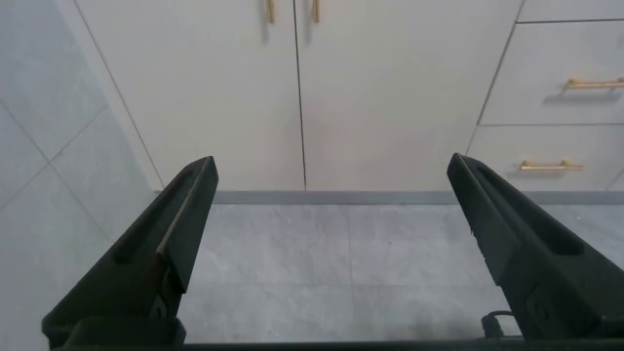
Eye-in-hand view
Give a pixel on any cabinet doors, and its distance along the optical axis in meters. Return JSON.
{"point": [390, 88], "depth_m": 0.710}

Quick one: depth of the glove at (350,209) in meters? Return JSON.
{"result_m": null}

